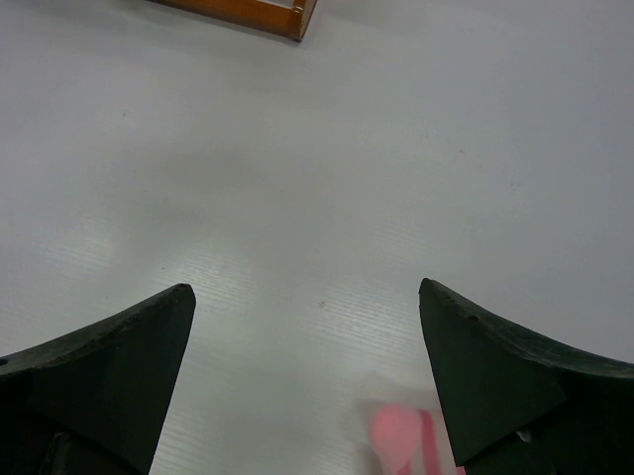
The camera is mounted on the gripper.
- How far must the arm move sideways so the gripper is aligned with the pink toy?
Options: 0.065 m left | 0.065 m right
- 0.065 m right
